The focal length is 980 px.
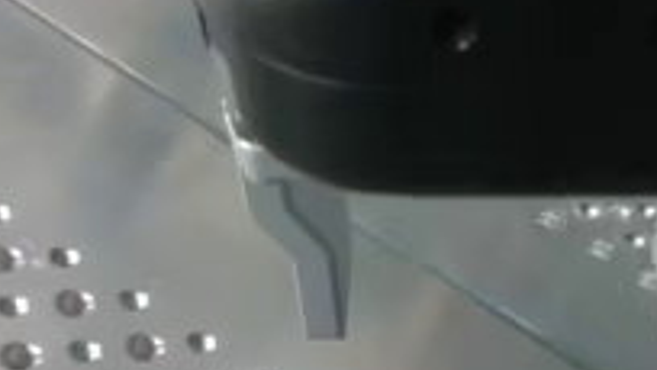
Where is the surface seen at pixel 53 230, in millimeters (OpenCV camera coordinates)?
(-70, 12, 261)

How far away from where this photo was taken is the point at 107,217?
269 millimetres

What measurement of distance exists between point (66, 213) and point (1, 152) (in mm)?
24

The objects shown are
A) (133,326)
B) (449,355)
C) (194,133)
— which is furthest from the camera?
(194,133)

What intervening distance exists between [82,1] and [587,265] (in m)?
0.184

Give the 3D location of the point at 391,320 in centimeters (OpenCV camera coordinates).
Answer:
(1.8, 3.9, 27.9)

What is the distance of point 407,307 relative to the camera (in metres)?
0.284

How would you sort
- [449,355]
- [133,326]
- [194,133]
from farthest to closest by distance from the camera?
[194,133] → [449,355] → [133,326]

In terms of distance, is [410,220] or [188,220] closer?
[188,220]

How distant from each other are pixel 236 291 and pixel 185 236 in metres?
0.022

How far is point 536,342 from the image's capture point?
294 mm

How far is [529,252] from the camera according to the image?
1.046ft

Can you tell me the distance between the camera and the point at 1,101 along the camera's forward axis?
284mm

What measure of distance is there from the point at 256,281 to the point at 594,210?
139 mm

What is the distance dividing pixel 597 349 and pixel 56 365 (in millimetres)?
162

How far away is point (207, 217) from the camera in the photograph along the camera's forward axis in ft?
0.923

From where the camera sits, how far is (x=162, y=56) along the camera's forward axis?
0.320m

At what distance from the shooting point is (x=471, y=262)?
12.06 inches

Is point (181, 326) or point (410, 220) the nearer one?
point (181, 326)

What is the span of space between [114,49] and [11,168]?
0.061 metres

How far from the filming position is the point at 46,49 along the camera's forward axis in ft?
0.996

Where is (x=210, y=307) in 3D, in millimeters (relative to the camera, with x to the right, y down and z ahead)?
(-31, 32, 261)
